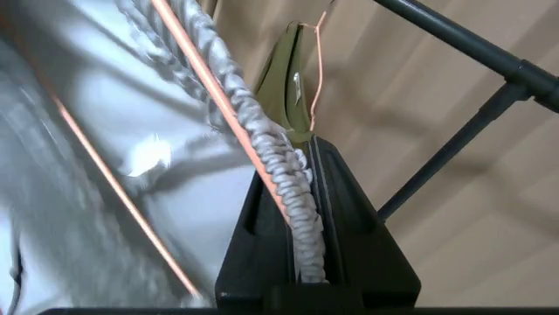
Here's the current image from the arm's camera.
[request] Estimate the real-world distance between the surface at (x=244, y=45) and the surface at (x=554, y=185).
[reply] I get 0.704 meters.
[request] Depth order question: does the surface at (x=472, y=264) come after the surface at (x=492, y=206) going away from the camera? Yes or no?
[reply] Yes
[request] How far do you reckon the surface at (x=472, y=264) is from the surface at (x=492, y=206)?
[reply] About 0.204 meters apart.
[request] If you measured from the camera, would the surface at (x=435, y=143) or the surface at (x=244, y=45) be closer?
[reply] It looks like the surface at (x=435, y=143) is nearer.
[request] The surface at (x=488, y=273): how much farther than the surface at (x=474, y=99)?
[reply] The gap is 0.204 meters.
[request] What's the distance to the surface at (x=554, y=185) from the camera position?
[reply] 0.529 meters or so.
